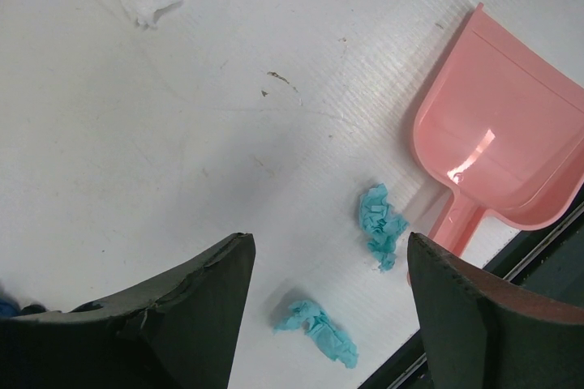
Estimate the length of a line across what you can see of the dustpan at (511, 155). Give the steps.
True span ≈ 13.7 cm
Edge pixels: (422, 101), (575, 194)
Apparent span = √((575 - 422)² + (194 - 101)²) = 179 px
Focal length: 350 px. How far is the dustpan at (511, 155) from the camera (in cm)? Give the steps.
Depth = focal length · true span / apparent span = 350 · 13.7 / 179 = 26.8 cm
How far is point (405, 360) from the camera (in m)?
0.324
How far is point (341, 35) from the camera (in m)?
0.264
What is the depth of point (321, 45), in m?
0.265
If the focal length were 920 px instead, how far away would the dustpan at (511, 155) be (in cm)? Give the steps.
Depth = focal length · true span / apparent span = 920 · 13.7 / 179 = 70.4 cm
